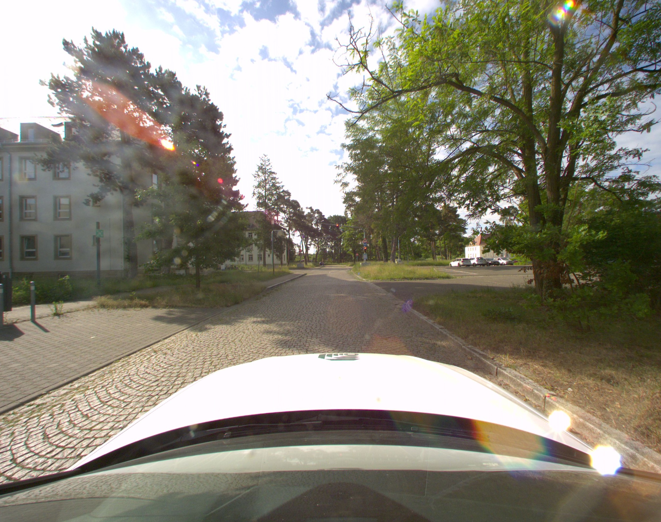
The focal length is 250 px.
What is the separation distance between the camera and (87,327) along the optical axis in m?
6.31

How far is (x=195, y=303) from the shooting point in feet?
31.1

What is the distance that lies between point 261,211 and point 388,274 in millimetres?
38090

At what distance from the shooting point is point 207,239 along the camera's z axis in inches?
443

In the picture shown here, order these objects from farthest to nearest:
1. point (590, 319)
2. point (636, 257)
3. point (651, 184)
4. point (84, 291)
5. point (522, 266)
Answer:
1. point (84, 291)
2. point (651, 184)
3. point (636, 257)
4. point (590, 319)
5. point (522, 266)

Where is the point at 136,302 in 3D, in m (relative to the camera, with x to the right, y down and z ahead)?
(-7.40, 1.58, 9.22)

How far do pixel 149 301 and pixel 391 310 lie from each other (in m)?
9.05

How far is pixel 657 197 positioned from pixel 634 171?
1535 mm

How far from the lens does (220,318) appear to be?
7107 mm

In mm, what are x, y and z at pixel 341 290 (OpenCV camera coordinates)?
(326, 1545, 12383)

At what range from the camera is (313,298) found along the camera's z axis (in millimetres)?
10008

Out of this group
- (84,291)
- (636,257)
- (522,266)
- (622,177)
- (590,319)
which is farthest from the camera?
(84,291)

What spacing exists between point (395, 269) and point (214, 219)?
14208 mm

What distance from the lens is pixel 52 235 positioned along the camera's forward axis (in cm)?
2185

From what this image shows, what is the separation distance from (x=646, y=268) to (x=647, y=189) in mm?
4291

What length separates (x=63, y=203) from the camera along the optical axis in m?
23.0

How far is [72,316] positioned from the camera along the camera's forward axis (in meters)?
7.62

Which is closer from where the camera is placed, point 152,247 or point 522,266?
point 522,266

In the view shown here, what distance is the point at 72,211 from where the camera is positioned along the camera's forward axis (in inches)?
860

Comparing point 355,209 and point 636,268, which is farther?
point 355,209

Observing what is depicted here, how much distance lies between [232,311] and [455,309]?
6.80m

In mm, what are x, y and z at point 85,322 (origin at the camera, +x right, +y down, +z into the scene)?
(-6928, 1727, 6864)
